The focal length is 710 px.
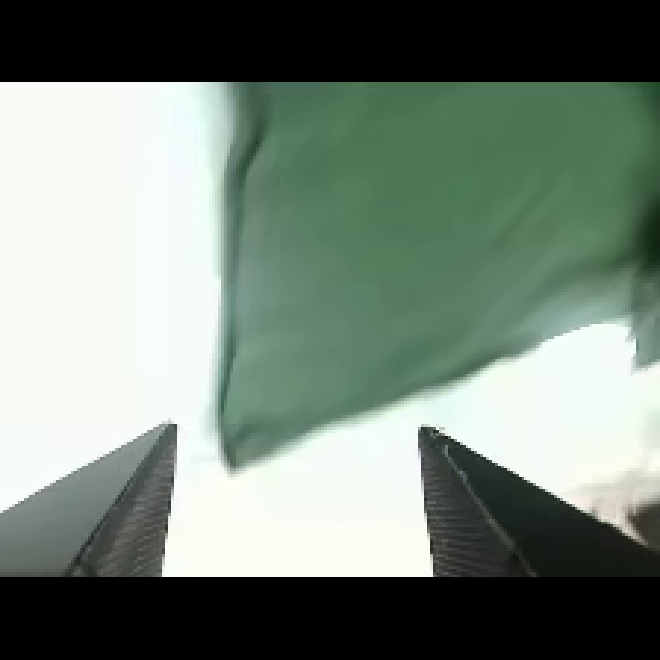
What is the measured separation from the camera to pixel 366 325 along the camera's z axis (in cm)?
33.8

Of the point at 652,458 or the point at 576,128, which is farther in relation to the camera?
the point at 652,458

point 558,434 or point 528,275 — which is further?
point 558,434

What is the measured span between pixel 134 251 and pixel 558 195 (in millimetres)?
210

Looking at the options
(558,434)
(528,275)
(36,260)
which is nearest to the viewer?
(36,260)

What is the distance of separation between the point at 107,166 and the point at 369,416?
215mm

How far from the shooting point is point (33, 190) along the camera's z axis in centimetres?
21.9

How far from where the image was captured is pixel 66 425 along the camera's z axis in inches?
11.15

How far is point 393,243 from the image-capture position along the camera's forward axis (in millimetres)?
310

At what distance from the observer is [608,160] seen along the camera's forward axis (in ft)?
1.137

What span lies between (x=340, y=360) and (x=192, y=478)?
0.302ft

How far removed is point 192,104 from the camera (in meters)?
0.225

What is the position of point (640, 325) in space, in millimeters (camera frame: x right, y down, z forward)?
(225, -11, 479)

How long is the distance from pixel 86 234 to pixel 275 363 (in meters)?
0.115

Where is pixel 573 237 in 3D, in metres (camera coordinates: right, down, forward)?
(0.140, -0.055, 0.372)

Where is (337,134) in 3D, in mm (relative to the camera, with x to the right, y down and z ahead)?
(11, -76, 259)

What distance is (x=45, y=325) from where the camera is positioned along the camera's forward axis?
0.252 metres

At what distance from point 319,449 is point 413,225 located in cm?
14.1

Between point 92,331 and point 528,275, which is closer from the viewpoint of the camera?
point 92,331

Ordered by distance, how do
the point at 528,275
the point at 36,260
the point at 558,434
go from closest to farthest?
the point at 36,260
the point at 528,275
the point at 558,434

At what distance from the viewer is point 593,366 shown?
484 mm

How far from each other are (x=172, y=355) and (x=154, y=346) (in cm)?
1.0

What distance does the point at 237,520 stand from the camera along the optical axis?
390mm
